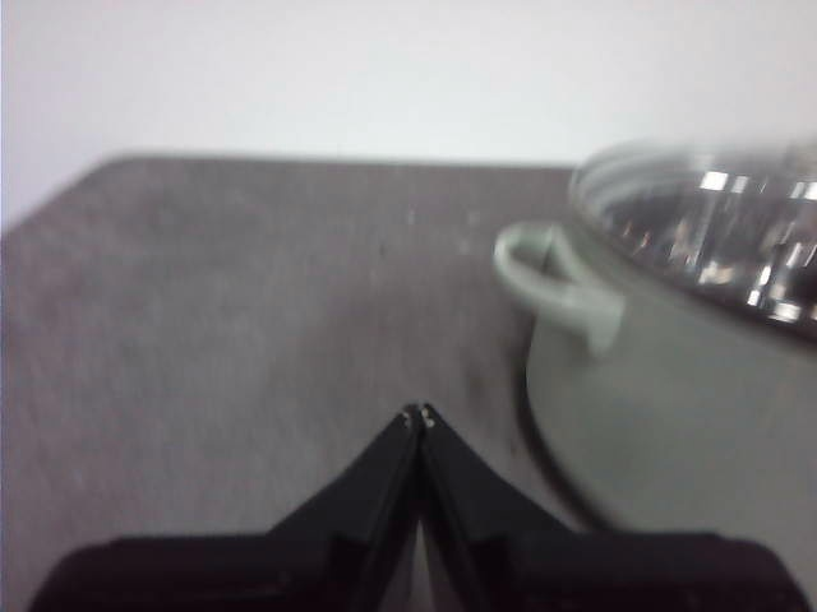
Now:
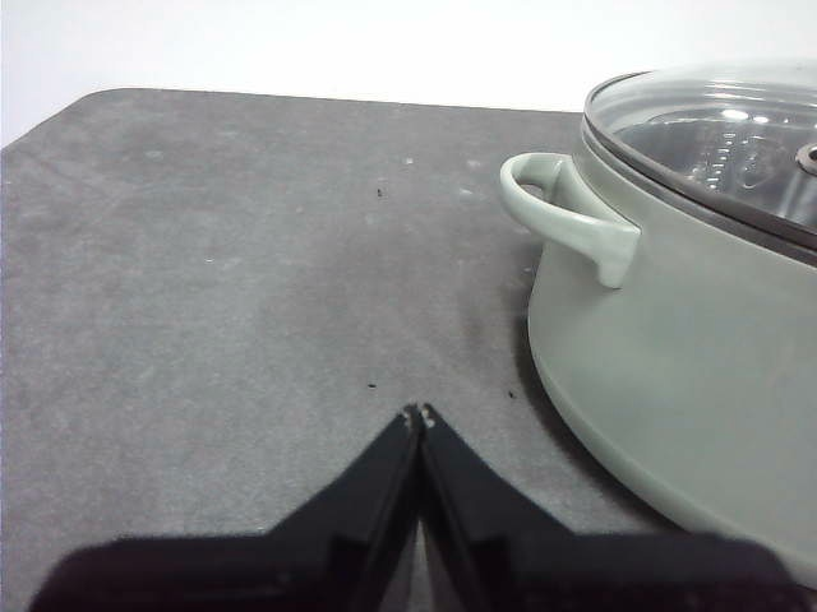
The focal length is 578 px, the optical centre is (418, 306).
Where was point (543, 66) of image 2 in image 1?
[537, 127]
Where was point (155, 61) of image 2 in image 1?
[168, 125]
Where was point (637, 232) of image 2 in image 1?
[622, 303]
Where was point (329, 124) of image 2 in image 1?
[334, 183]
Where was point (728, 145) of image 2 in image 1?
[709, 214]
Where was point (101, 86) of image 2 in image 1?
[114, 149]
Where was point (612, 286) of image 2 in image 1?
[600, 352]
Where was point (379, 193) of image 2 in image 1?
[383, 250]
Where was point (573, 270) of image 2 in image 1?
[565, 335]
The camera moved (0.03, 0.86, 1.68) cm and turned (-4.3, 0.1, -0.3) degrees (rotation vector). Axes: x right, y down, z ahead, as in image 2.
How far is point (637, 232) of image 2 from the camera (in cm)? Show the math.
Match in image 1: (622, 303)
Lens distortion: small
With the camera's turn undone = (622, 303) rotated by (4.3, -0.1, 0.3) degrees = (622, 261)
Shift in y = 261 - 232 = 29 px
Pixels from centre = 261 - 306 = -45 px
Depth = (focal length * move down - pixels from centre * move ahead) / shift = (578 * 0.86 - (-45) * 1.68) / 29 = (497.08 - (-75.6)) / 29 = 572.68 / 29 = 19.7 cm
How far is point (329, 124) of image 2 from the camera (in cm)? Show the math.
Match in image 1: (334, 183)
Lens distortion: small
With the camera's turn undone = (334, 183) rotated by (4.3, -0.1, 0.3) degrees = (332, 136)
Shift in y = 136 - 124 = 12 px
Pixels from centre = 136 - 306 = -170 px
Depth = (focal length * move down - pixels from centre * move ahead) / shift = (578 * 0.86 - (-170) * 1.68) / 12 = (497.08 - (-285.6)) / 12 = 782.68 / 12 = 65.2 cm
